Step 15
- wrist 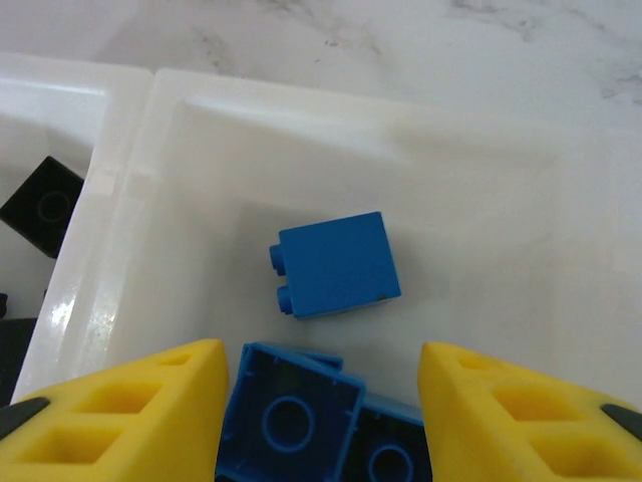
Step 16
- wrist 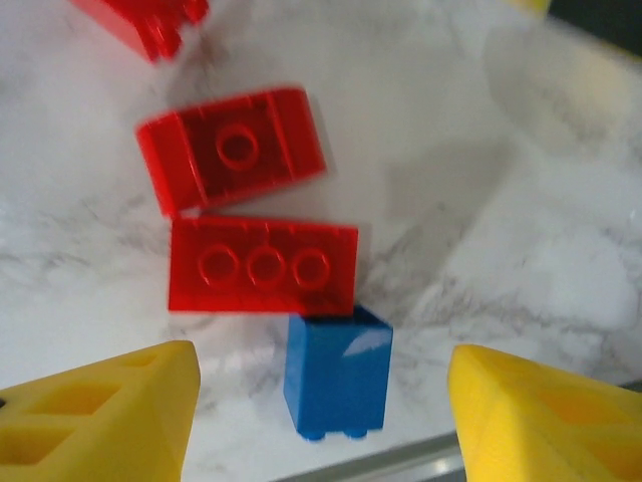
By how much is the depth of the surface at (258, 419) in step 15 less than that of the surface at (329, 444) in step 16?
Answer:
5.3 cm
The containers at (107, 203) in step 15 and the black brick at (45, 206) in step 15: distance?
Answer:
around 8.1 cm
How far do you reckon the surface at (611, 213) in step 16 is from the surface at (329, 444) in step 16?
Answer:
around 17.8 cm
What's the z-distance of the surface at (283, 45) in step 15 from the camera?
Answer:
around 20.2 cm
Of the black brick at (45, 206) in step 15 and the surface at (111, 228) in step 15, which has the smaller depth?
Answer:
the surface at (111, 228) in step 15
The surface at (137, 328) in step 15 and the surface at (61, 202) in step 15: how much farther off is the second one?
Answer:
around 6.0 cm
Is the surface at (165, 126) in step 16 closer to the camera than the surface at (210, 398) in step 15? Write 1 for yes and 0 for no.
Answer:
0
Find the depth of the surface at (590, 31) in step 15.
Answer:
around 20.1 cm
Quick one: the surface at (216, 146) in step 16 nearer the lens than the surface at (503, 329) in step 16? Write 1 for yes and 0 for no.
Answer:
1
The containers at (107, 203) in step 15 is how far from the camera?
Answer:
around 10.0 cm
